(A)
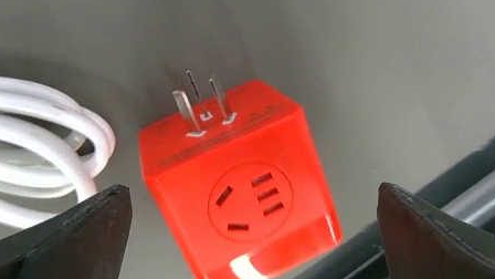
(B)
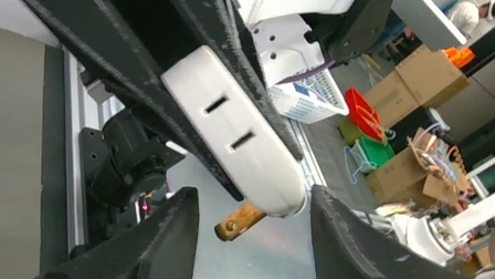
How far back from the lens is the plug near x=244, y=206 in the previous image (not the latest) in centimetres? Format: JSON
{"estimate_cm": 15.1}
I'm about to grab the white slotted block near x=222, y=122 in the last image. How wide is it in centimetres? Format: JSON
{"estimate_cm": 1.7}
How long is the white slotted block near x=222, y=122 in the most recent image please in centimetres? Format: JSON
{"estimate_cm": 5.5}
